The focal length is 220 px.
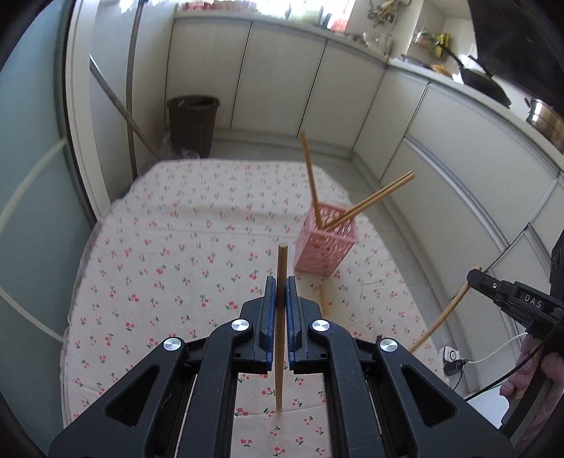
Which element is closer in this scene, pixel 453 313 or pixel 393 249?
pixel 453 313

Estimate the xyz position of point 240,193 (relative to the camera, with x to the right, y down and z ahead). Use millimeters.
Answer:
(-90, -78, 462)

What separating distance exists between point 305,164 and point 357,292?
16.37 inches

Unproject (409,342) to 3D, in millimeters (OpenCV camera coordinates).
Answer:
(230, 203, 304)

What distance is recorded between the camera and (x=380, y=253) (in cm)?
44.8

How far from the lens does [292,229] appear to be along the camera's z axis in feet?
1.430

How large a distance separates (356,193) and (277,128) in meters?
0.596

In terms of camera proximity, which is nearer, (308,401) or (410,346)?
(308,401)

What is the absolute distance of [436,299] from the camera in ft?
2.386

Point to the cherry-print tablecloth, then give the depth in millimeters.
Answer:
(169, 267), 310 millimeters

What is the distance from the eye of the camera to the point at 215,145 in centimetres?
113.3

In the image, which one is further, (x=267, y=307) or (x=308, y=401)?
(x=308, y=401)

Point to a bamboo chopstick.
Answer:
[281,316]

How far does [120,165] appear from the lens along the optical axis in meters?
0.585

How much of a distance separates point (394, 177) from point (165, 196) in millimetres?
1025

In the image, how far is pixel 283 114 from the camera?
112.2cm

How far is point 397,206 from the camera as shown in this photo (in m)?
0.980

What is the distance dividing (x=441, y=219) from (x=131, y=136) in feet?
3.792

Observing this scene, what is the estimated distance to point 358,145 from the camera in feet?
4.225
